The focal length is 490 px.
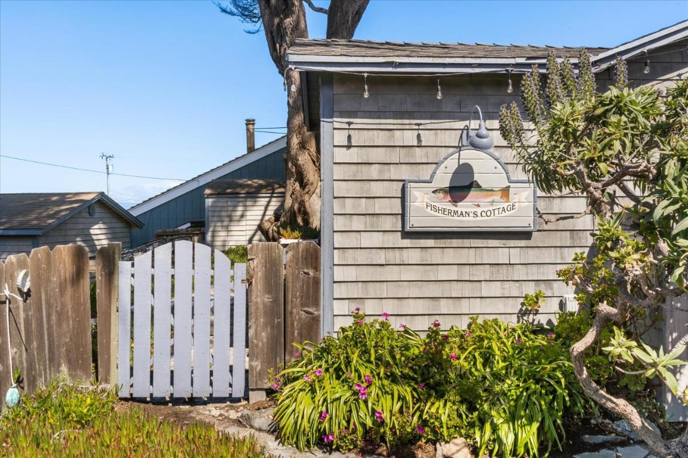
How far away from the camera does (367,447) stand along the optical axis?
3893 mm

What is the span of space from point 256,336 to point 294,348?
0.38 meters

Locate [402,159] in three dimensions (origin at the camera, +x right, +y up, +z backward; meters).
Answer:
(0.62, 0.74, -5.22)

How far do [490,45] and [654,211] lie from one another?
13.9ft

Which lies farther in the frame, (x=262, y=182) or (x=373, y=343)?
(x=262, y=182)

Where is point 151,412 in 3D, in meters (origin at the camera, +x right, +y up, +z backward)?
(-1.74, -1.66, -4.43)

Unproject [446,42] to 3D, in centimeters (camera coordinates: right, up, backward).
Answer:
(131, 238, -626)

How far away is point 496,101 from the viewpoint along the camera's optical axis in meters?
5.32

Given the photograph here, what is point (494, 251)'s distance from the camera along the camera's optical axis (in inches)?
209

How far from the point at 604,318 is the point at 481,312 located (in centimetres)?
243

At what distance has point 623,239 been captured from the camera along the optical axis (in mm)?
2873

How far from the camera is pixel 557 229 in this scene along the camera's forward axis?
5359 mm

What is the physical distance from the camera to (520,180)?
5258 mm

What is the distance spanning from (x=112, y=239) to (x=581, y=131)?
1753 cm

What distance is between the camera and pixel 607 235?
2.89 metres

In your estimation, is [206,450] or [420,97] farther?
[420,97]

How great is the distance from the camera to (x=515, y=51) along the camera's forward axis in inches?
222

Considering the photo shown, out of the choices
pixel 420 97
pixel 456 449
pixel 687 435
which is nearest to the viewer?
pixel 687 435

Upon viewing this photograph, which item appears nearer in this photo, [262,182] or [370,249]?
[370,249]

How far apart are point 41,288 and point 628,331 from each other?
17.7 ft

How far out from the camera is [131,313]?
5.38 meters

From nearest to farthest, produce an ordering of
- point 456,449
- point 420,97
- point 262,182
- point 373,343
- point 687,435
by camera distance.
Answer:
1. point 687,435
2. point 456,449
3. point 373,343
4. point 420,97
5. point 262,182

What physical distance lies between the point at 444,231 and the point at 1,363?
4428mm
